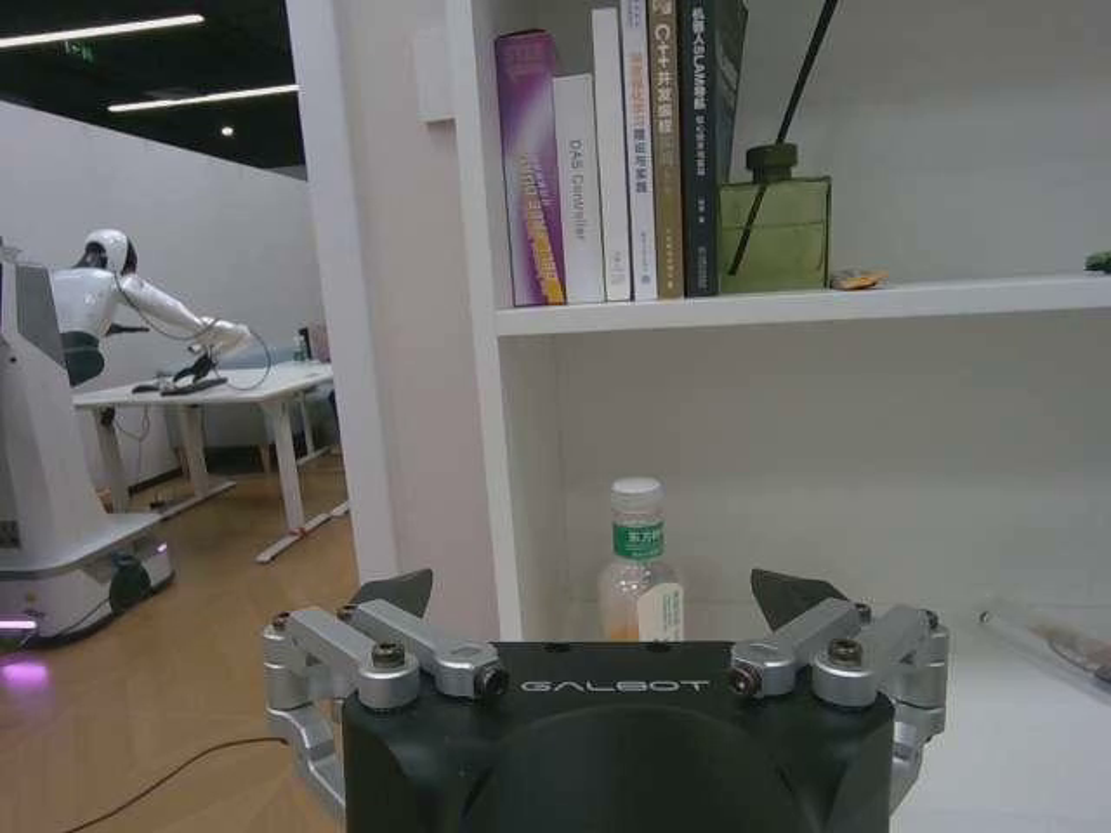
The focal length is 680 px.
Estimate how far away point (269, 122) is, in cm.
585.7
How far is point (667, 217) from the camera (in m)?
0.515
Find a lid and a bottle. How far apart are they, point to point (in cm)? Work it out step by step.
Lid: at (634, 493), depth ≈ 53.1 cm
Bottle: at (637, 585), depth ≈ 53.6 cm
Gap across the image ≈ 7.3 cm
Depth gap = 53.6 - 53.1 = 0.5 cm
Distance = sqrt(gap across the image^2 + depth gap^2) = sqrt(7.3^2 + 0.5^2) = 7.3 cm
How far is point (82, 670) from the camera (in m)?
2.161
